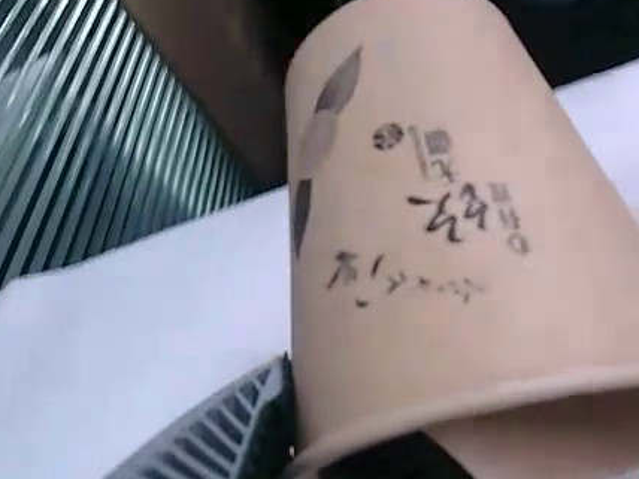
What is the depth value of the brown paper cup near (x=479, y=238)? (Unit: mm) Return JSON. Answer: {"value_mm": 107}
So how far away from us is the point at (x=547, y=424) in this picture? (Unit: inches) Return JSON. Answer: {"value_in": 5.9}
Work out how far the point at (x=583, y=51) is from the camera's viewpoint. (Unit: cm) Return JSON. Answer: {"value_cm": 73.5}
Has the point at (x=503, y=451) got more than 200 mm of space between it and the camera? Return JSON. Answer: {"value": false}
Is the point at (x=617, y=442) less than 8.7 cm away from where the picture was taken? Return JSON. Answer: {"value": false}
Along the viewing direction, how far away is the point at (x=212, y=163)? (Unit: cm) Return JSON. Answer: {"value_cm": 115.8}
